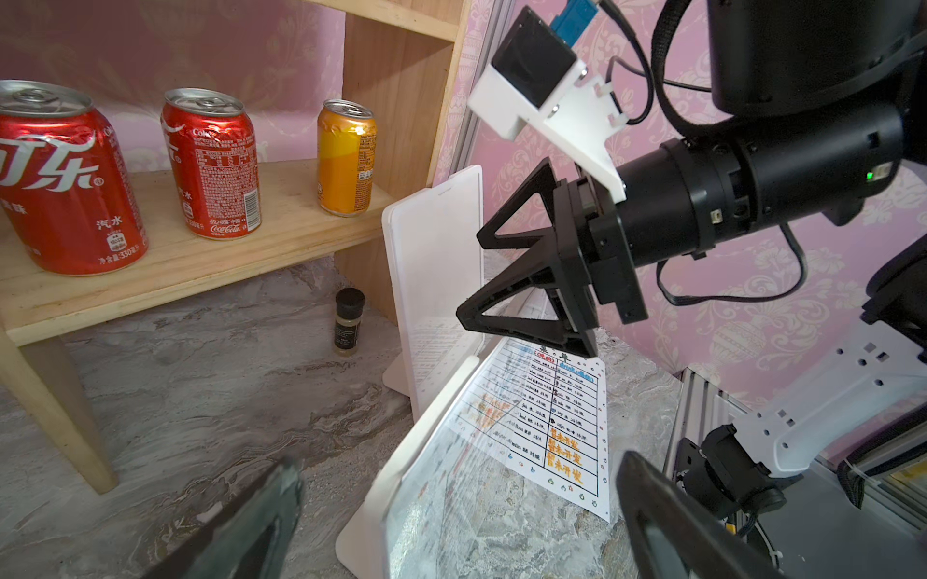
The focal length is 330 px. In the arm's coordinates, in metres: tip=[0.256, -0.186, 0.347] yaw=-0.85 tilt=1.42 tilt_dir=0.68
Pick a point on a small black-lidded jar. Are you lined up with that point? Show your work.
Small black-lidded jar: at (349, 298)
Going straight down, the gripper lands: below the picture
Error right in the picture ≈ -0.103 m
Error up in the picture ≈ 0.321 m
Picture right, in the arm's axes = (cos(yaw), sin(yaw)) = (cos(-0.85), sin(-0.85)) = (0.660, -0.751)
Picture up, in the arm's axes = (-sin(yaw), cos(yaw)) = (0.751, 0.660)
Move = error right · picture right + error up · picture up = -0.103 · (0.660, -0.751) + 0.321 · (0.751, 0.660) = (0.173, 0.289) m
Target = tip + move = (0.256, -0.186) + (0.173, 0.289) = (0.429, 0.103) m
Length of the move = √(0.173² + 0.289²) = 0.337 m
Lined up (within 0.02 m)? 0.337 ≥ 0.02, so no
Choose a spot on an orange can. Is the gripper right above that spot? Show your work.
Orange can: at (345, 119)
Going straight down, the gripper lands: below the picture
Error right in the picture ≈ -0.125 m
Error up in the picture ≈ 0.329 m
Picture right, in the arm's axes = (cos(yaw), sin(yaw)) = (cos(-0.85), sin(-0.85)) = (0.660, -0.751)
Picture up, in the arm's axes = (-sin(yaw), cos(yaw)) = (0.751, 0.660)
Move = error right · picture right + error up · picture up = -0.125 · (0.660, -0.751) + 0.329 · (0.751, 0.660) = (0.165, 0.311) m
Target = tip + move = (0.256, -0.186) + (0.165, 0.311) = (0.421, 0.125) m
Length of the move = √(0.165² + 0.311²) = 0.352 m
Lined up (within 0.02 m)? 0.352 ≥ 0.02, so no
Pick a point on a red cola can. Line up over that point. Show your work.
Red cola can: at (207, 125)
Going straight down, the gripper lands: below the picture
Error right in the picture ≈ -0.205 m
Error up in the picture ≈ 0.231 m
Picture right, in the arm's axes = (cos(yaw), sin(yaw)) = (cos(-0.85), sin(-0.85)) = (0.660, -0.751)
Picture up, in the arm's axes = (-sin(yaw), cos(yaw)) = (0.751, 0.660)
Move = error right · picture right + error up · picture up = -0.205 · (0.660, -0.751) + 0.231 · (0.751, 0.660) = (0.038, 0.306) m
Target = tip + move = (0.256, -0.186) + (0.038, 0.306) = (0.294, 0.120) m
Length of the move = √(0.038² + 0.306²) = 0.308 m
Lined up before the move (within 0.02 m)? 0.308 ≥ 0.02, so no
